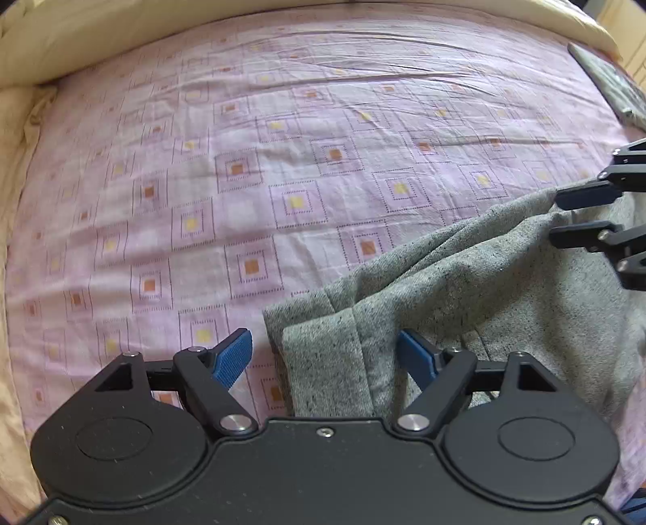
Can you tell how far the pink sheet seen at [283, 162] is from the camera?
about 0.24 m

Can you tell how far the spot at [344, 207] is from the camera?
about 0.22 m

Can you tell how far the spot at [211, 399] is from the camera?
about 0.07 m

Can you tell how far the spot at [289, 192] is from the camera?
about 0.23 m

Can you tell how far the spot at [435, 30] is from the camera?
about 0.34 m

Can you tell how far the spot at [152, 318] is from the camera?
about 0.19 m

